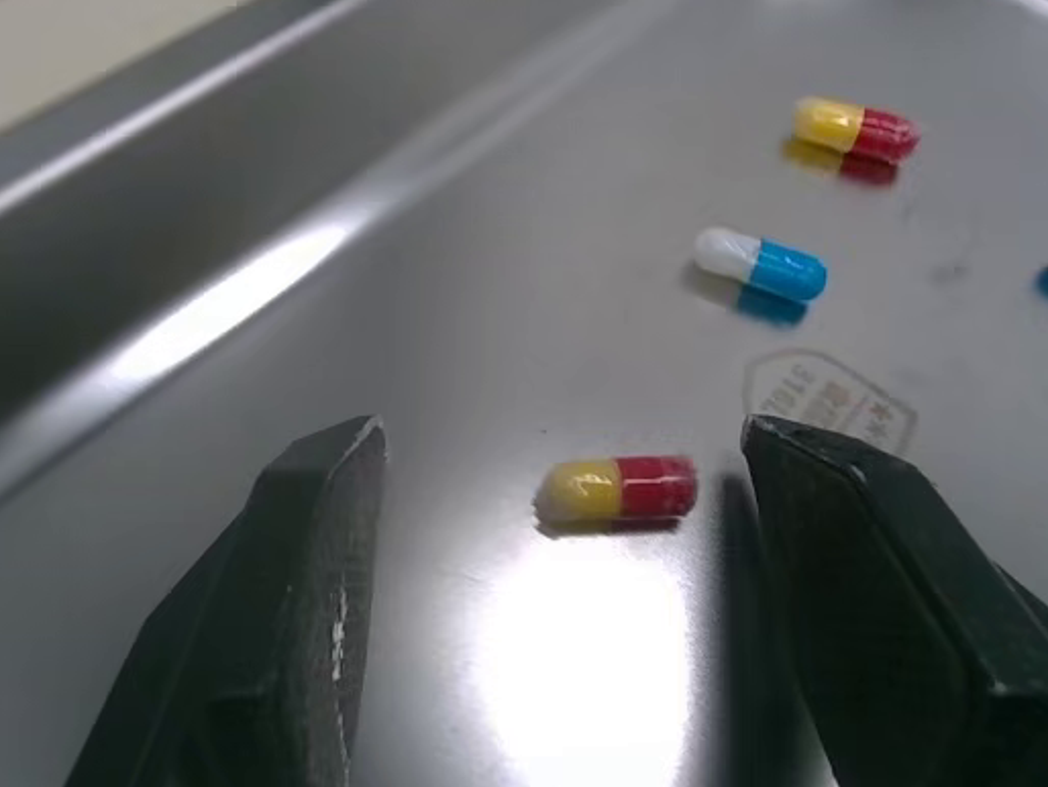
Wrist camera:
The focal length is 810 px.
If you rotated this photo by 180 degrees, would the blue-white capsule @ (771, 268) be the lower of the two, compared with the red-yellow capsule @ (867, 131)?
no

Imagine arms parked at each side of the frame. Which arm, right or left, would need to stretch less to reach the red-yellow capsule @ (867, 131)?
right

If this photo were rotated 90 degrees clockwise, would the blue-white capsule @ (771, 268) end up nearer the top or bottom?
bottom

